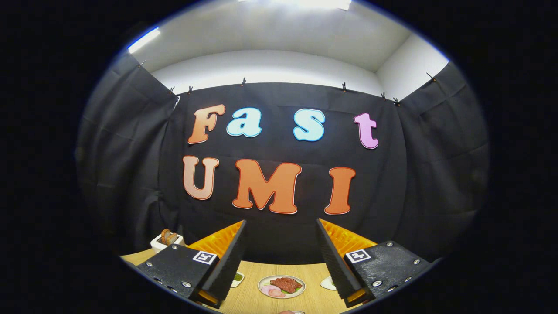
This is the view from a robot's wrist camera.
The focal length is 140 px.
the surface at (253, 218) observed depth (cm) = 73.9
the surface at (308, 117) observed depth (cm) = 81.0
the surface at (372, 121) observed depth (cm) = 79.4
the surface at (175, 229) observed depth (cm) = 78.0
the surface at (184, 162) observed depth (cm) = 80.5
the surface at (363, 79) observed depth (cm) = 113.9
